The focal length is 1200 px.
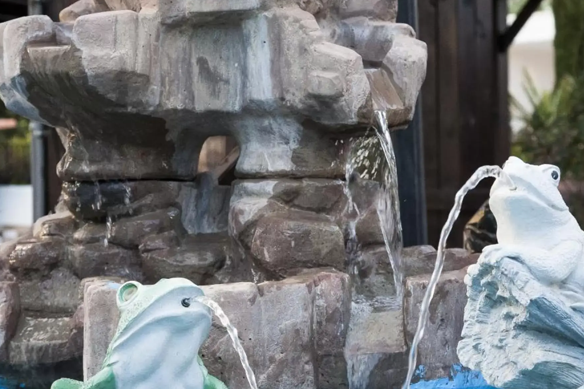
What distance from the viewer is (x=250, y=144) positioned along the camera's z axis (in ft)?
15.8

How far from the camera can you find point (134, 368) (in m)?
3.78

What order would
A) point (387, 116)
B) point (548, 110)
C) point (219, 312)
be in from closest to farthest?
point (219, 312)
point (387, 116)
point (548, 110)

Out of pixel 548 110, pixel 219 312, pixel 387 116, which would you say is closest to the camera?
pixel 219 312

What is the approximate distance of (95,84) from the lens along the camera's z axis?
14.7 ft

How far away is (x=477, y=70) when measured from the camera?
8.90m

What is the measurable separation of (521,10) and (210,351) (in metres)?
8.65

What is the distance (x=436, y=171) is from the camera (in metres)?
8.06

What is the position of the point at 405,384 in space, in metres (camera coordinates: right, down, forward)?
(0.35, 0.59, 3.72)

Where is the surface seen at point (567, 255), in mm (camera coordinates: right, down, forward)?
(741, 165, 3189)

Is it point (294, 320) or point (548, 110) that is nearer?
point (294, 320)

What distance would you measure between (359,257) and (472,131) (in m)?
4.21

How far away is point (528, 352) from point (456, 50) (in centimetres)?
515

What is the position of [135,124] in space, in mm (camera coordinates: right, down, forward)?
(-628, -283, 4872)

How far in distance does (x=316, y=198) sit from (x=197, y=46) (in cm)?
76

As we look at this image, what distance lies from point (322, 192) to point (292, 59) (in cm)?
59

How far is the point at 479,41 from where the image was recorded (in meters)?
8.76

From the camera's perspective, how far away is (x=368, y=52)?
490cm

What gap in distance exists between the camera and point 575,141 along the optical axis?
9902 mm

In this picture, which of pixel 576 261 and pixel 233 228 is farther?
pixel 233 228

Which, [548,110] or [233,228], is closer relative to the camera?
[233,228]

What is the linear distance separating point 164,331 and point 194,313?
0.37 feet

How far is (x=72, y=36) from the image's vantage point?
462cm
